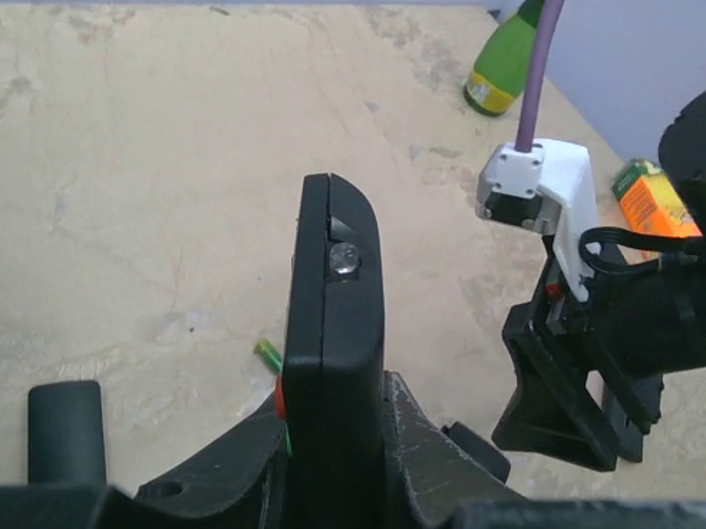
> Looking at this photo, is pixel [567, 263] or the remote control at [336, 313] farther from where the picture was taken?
pixel [567, 263]
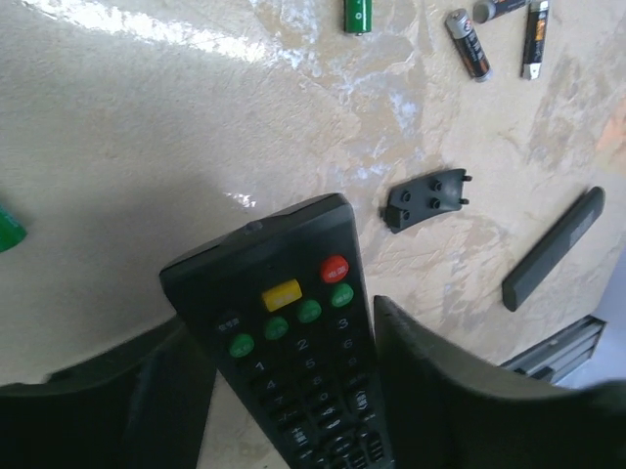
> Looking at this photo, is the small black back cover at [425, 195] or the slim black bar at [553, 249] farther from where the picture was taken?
slim black bar
